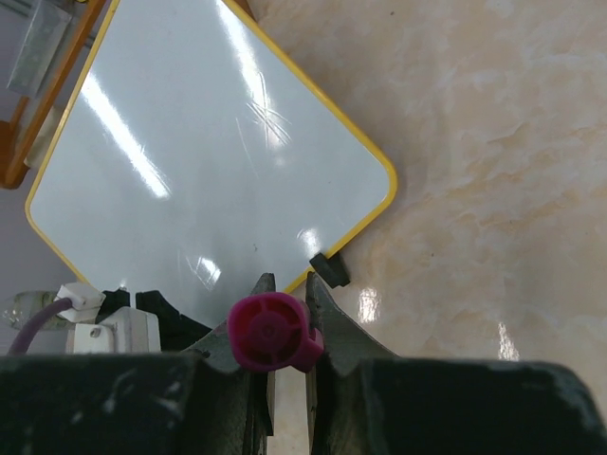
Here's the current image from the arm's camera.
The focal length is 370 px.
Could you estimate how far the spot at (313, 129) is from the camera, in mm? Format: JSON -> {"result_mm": 281}
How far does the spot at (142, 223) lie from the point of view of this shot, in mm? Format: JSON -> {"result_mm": 371}
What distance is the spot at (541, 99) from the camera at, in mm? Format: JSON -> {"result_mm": 249}
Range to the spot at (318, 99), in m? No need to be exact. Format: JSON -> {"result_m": 0.27}
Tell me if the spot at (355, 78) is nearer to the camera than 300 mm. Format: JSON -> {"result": false}
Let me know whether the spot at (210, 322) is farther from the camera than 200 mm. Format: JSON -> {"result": true}
